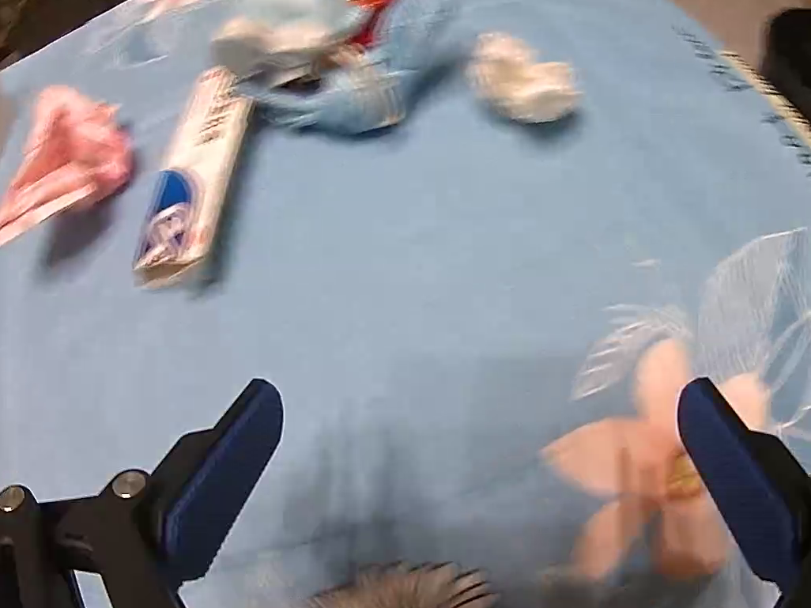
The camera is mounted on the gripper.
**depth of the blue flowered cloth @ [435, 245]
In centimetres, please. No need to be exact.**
21 centimetres

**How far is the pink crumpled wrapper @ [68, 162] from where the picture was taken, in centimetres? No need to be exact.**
21 centimetres

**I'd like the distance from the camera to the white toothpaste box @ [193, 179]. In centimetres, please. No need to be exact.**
20 centimetres

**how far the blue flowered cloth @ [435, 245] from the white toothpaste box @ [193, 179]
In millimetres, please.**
123 millimetres

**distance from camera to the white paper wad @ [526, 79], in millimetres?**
220 millimetres

